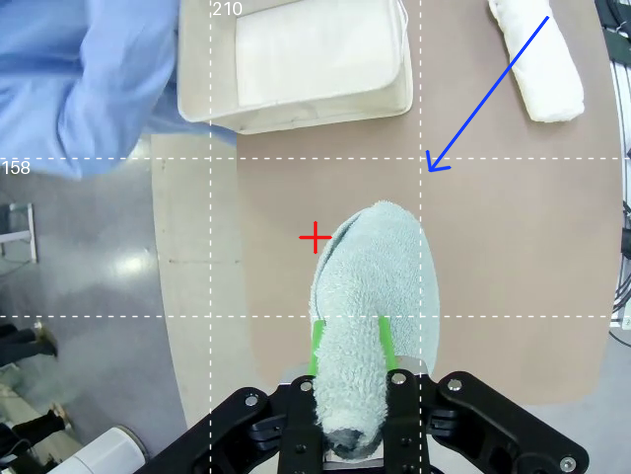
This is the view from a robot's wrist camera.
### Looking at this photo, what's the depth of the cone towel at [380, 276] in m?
0.163 m.

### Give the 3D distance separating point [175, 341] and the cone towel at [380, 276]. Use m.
1.908 m.

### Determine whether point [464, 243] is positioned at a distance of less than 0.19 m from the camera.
No.

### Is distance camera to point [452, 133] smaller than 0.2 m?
No.

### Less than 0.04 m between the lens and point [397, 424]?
No.

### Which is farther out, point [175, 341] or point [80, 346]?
Point [80, 346].

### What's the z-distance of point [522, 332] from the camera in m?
0.453 m.

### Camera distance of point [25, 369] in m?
2.811 m.

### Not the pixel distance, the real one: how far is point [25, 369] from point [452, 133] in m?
4.392 m.

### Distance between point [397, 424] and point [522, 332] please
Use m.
0.472 m.

